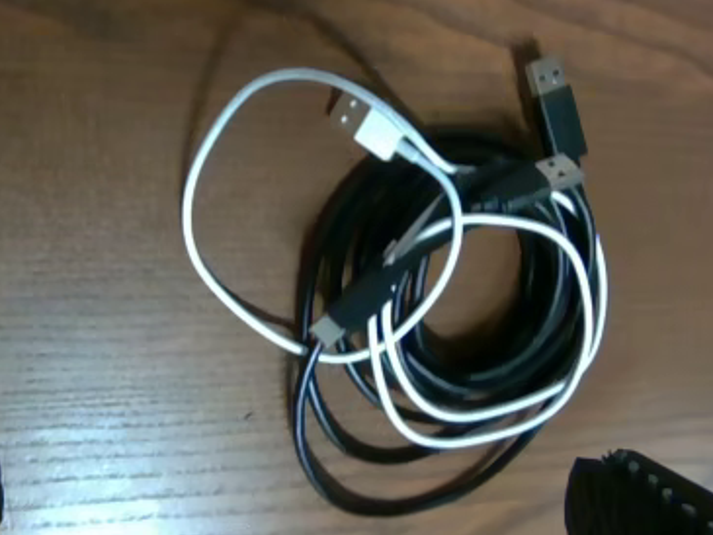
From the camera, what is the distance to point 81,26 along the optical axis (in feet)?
0.60

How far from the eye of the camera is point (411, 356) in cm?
22.7

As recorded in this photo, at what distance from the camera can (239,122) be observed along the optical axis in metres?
0.21

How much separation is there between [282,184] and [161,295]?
5.6cm

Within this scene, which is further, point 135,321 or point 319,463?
point 319,463

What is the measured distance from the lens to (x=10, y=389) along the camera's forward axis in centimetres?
18.8

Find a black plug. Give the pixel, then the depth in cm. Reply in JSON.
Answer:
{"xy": [553, 102], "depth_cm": 24.2}

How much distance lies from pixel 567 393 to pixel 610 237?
0.08m

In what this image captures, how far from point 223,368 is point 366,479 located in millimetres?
76

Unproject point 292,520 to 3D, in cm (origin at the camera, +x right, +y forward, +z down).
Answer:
(-2.5, 23.8, 9.5)

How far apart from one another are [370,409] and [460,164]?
9.7 centimetres

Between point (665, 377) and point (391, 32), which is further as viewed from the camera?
point (665, 377)

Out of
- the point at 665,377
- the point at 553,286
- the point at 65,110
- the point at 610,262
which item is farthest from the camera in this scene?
the point at 665,377

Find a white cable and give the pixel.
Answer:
[188,223]

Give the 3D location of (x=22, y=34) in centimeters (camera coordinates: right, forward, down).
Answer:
(-9.8, 17.5, -6.9)

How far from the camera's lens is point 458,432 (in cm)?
25.9

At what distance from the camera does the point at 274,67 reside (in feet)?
0.69

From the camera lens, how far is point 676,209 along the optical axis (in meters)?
0.30

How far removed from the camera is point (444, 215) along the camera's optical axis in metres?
0.21
